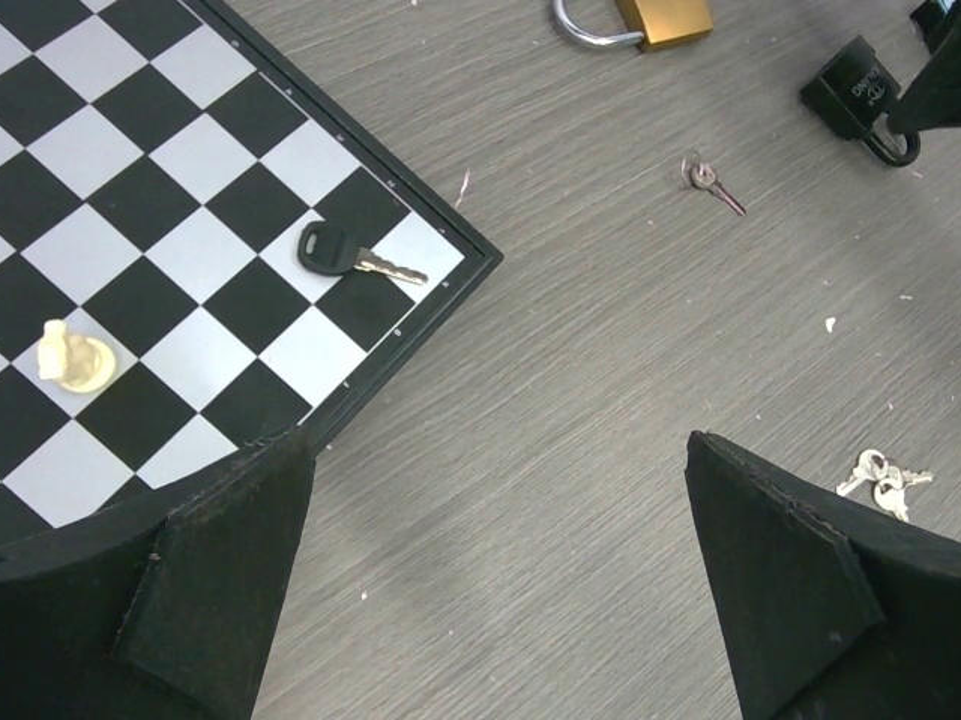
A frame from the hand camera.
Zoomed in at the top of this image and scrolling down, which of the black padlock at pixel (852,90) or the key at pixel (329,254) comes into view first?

the black padlock

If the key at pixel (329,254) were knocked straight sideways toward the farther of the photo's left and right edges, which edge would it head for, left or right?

right

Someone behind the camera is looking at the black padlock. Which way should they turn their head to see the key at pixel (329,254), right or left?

left

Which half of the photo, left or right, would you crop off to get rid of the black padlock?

right

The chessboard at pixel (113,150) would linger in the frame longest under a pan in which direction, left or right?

left

